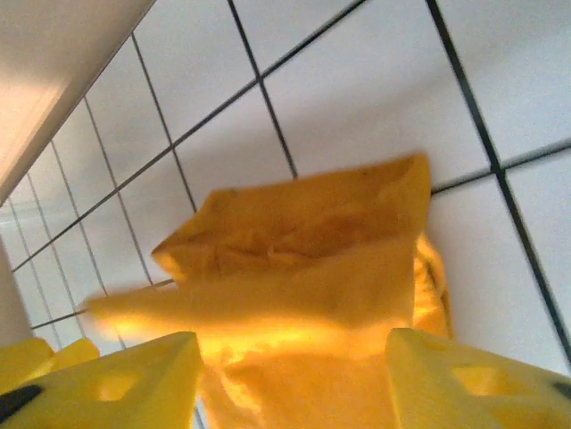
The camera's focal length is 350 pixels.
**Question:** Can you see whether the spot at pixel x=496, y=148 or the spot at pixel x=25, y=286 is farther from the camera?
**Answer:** spot at pixel x=25, y=286

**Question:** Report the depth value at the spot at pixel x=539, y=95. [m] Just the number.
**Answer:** 0.138

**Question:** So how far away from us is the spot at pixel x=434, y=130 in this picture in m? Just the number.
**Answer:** 0.163

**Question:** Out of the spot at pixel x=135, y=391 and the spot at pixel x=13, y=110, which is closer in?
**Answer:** spot at pixel x=135, y=391

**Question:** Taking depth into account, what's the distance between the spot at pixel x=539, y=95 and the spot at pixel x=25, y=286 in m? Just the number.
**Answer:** 0.680

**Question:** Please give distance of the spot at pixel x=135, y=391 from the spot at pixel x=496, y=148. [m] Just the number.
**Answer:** 0.159

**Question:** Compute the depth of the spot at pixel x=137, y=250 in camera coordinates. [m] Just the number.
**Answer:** 0.337

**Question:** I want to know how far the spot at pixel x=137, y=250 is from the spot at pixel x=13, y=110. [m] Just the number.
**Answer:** 0.197

